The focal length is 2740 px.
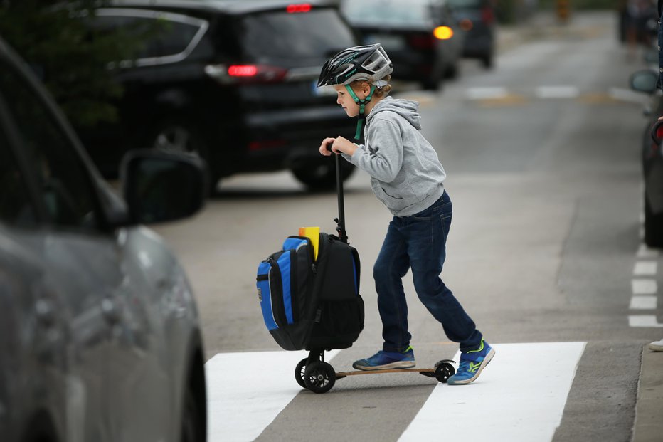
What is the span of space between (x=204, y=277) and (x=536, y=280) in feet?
9.22

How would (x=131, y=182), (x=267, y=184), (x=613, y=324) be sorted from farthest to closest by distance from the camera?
(x=267, y=184) → (x=613, y=324) → (x=131, y=182)

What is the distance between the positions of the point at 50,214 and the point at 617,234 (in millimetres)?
17083

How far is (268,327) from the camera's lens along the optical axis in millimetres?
12281

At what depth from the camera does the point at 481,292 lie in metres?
18.6

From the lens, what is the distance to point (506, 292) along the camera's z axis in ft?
60.7

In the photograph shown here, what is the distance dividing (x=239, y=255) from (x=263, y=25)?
6271 mm

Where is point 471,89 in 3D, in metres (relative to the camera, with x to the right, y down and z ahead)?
(2.96, -2.78, 57.84)

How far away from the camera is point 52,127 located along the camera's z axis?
738 centimetres

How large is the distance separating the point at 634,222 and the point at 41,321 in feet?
63.9

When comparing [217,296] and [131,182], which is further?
[217,296]

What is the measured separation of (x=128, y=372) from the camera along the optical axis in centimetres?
697

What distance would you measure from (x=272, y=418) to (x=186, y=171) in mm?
4401

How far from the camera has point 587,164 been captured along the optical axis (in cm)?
3412

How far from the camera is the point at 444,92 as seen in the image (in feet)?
185

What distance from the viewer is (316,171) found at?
30.7 meters

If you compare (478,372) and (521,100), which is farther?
(521,100)

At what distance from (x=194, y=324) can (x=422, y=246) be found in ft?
13.4

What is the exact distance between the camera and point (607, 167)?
33406 millimetres

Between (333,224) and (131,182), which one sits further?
(333,224)

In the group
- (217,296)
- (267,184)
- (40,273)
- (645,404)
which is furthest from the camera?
(267,184)

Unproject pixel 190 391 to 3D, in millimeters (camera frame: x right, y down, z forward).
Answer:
(-440, 532, 8523)

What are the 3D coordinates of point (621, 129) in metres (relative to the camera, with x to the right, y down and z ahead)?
(4.40, -1.38, 41.56)
